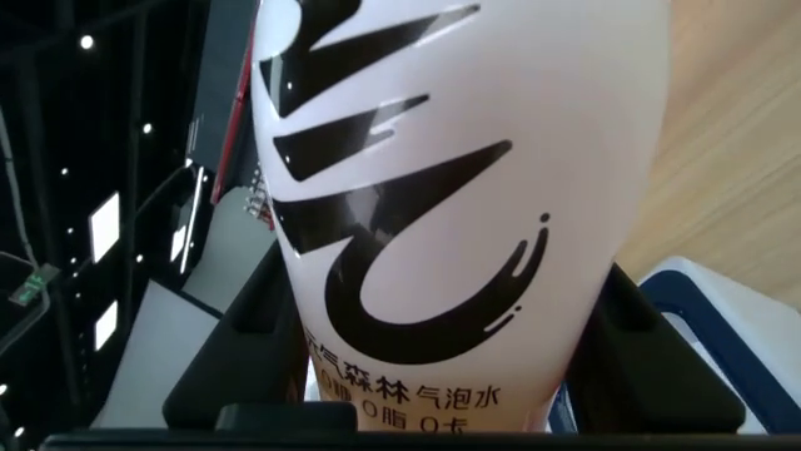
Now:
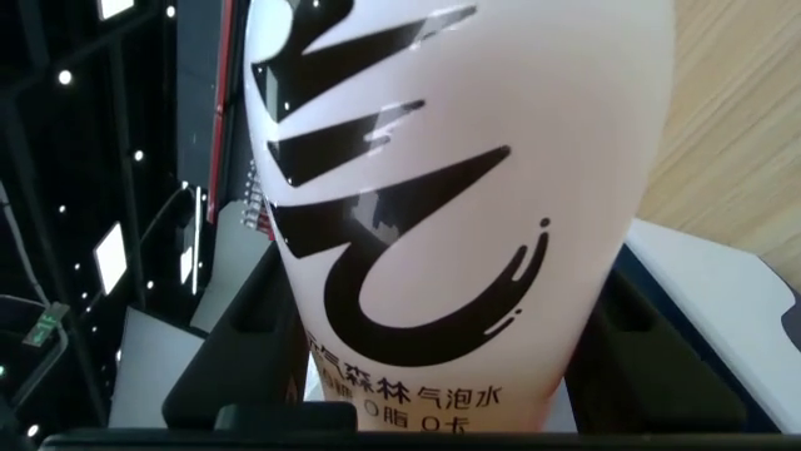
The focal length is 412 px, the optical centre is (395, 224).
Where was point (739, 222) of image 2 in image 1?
[767, 277]
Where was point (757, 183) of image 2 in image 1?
[787, 246]
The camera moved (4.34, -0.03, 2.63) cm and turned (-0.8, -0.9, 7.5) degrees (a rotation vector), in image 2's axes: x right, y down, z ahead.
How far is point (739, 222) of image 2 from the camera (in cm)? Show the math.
Same point in image 1: (767, 277)
Lens distortion: small
Without the rotation = (767, 277) rotated by (0.8, 0.9, -7.5) degrees = (782, 222)
Parallax in x = 782 - 739 = 43 px
Pixels from centre = 782 - 395 = 387 px
Depth = (focal length * move right - pixels from centre * move ahead) / parallax = (412 * 4.34 - 387 * 2.63) / 43 = (1788.08 - 1017.81) / 43 = 770.27 / 43 = 17.9 cm
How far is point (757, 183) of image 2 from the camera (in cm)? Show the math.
Same point in image 1: (787, 246)
Lens distortion: small
Without the rotation = (787, 246) rotated by (0.8, 0.9, -7.5) degrees = (799, 188)
Parallax in x = 799 - 757 = 42 px
Pixels from centre = 799 - 395 = 404 px
Depth = (focal length * move right - pixels from centre * move ahead) / parallax = (412 * 4.34 - 404 * 2.63) / 42 = (1788.08 - 1062.52) / 42 = 725.56 / 42 = 17.3 cm
